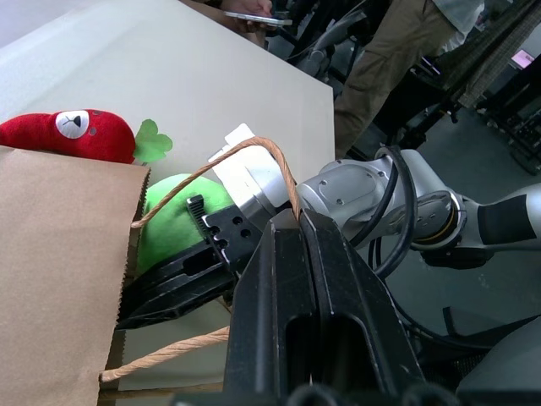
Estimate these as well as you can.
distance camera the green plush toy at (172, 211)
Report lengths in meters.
0.202

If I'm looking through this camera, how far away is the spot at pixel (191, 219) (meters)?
0.195

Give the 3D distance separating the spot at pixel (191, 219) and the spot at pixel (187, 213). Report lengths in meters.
0.007

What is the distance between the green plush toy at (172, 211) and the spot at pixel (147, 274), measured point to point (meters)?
0.058

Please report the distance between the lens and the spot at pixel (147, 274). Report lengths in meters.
0.151

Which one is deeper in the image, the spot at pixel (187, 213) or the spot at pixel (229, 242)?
spot at pixel (187, 213)

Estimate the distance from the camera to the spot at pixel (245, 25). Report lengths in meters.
0.774

